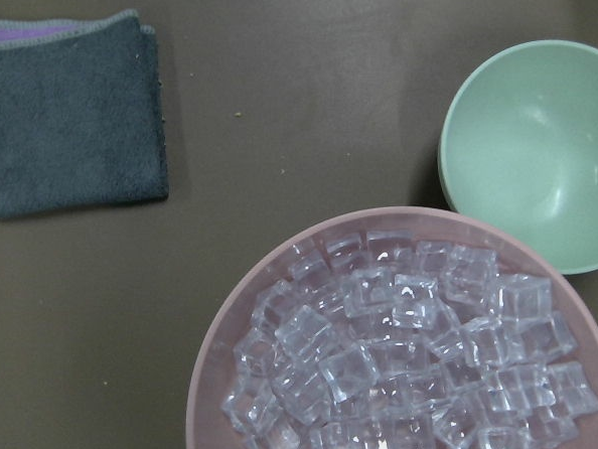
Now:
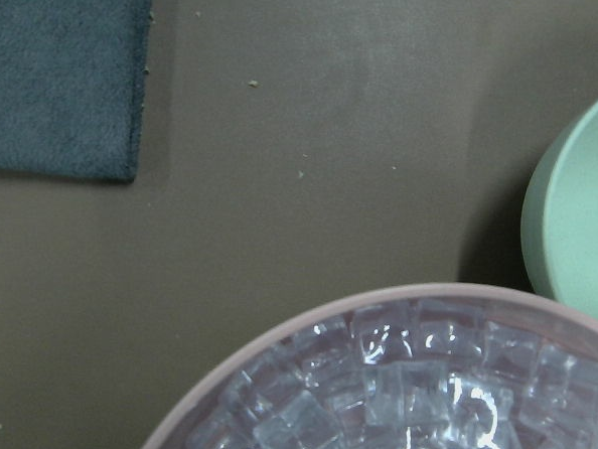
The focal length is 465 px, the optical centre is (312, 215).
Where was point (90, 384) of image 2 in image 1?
[162, 344]
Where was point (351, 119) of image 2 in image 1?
[312, 126]
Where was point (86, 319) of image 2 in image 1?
[151, 299]
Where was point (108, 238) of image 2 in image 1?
[157, 240]
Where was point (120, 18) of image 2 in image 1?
[140, 88]
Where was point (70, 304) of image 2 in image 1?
[139, 290]
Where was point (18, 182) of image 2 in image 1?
[90, 213]
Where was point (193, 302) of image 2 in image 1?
[224, 274]
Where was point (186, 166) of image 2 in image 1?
[202, 180]
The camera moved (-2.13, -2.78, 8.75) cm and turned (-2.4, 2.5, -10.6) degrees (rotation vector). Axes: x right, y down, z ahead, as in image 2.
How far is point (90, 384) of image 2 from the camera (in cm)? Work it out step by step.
In image 1: (162, 344)
Lens distortion: small
With the camera's turn undone = (162, 344) rotated by (2.4, -2.5, 10.6) degrees = (121, 294)
Shift in y = 294 - 384 = -90 px
Pixels from centre = 294 - 215 = 79 px
Depth = (focal length * move down - pixels from centre * move ahead) / shift = (465 * (-2.78) - 79 * 8.75) / (-90) = (-1292.7 - 691.25) / (-90) = -1983.95 / (-90) = 22.0 cm
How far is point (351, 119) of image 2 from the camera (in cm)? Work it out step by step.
In image 1: (312, 126)
Lens distortion: small
With the camera's turn undone = (312, 126) rotated by (2.4, -2.5, 10.6) degrees = (310, 105)
Shift in x = 310 - 351 = -41 px
Pixels from centre = 310 - 312 = -2 px
Depth = (focal length * move right - pixels from centre * move ahead) / shift = (465 * (-2.13) - (-2) * 8.75) / (-41) = (-990.45 - (-17.5)) / (-41) = -972.95 / (-41) = 23.7 cm
